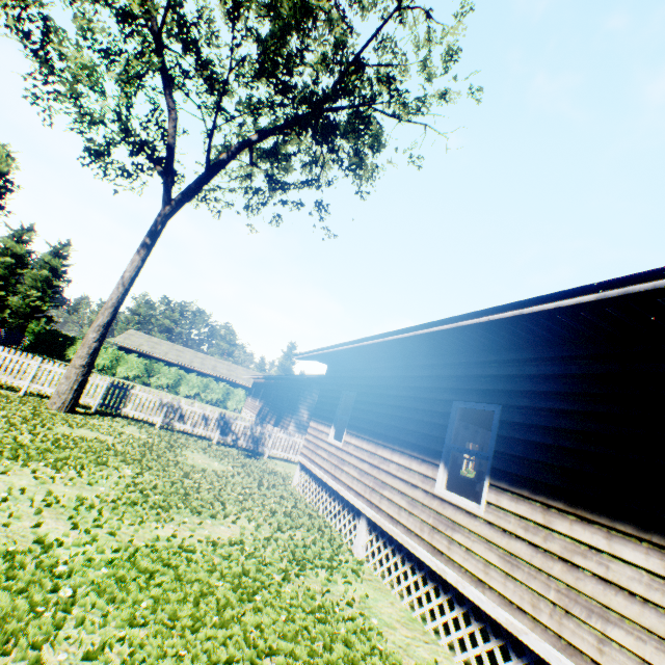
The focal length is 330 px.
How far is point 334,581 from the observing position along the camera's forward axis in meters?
5.52

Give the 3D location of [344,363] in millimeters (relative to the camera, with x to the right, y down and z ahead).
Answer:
(404, 1036, 11234)

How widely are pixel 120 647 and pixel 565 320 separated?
18.7 feet

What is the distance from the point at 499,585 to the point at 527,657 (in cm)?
65

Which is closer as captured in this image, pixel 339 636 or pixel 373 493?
pixel 339 636

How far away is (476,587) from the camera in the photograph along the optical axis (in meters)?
4.41

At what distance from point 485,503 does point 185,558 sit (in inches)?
174

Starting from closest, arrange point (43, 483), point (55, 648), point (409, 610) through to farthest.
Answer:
point (55, 648)
point (409, 610)
point (43, 483)

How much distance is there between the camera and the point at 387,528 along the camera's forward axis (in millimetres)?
6227

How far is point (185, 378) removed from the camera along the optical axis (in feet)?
124

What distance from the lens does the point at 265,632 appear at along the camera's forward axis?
12.4ft

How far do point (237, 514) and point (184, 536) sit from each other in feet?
5.74

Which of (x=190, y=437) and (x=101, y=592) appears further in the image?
(x=190, y=437)

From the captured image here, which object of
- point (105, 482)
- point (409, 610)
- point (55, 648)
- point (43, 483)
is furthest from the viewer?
point (105, 482)

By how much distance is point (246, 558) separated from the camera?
5.36 m

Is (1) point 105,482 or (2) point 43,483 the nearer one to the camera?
(2) point 43,483

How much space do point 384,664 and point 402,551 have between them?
86.3 inches

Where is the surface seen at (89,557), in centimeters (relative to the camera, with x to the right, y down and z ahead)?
(-299, 277, 410)

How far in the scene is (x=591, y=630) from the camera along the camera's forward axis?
127 inches

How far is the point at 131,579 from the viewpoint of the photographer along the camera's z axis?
399cm

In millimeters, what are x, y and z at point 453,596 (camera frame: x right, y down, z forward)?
(1731, 3781, 4754)

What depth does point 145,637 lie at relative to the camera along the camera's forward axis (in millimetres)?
3209

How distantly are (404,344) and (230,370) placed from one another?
41.1 m
